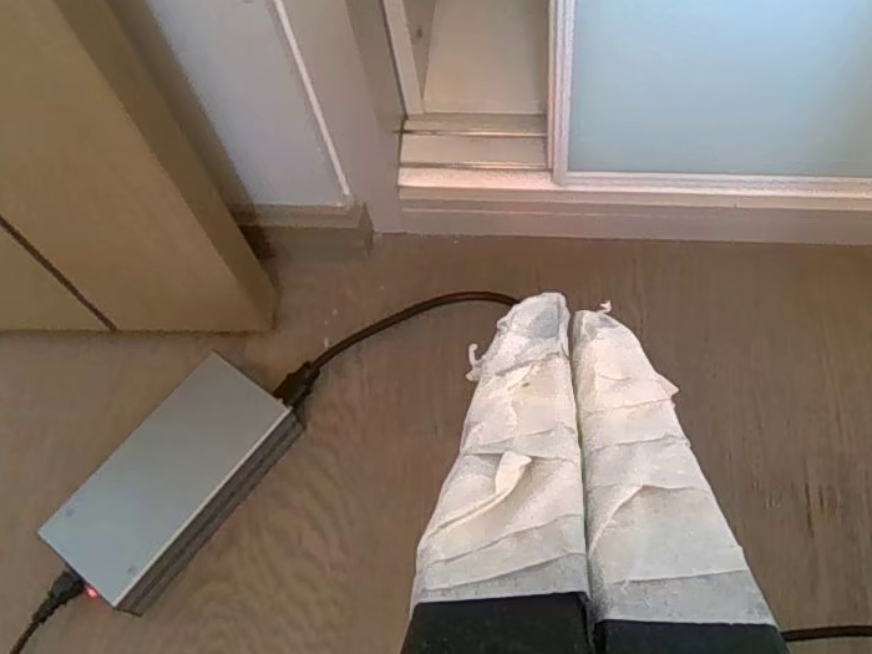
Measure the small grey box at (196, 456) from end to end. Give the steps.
Real size ≈ 20.6 cm
Endpoints: (83, 578), (260, 388)
Apparent size = sqrt((260 - 83)^2 + (578 - 388)^2) = 260 px
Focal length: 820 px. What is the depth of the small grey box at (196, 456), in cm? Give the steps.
Depth = focal length * real size / apparent size = 820 * 20.6 / 260 = 65.0 cm
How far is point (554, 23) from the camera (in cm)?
61.2
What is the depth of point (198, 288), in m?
0.702
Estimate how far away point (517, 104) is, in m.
0.827
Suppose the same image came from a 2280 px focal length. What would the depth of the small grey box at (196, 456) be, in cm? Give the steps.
Depth = focal length * real size / apparent size = 2280 * 20.6 / 260 = 180.6 cm
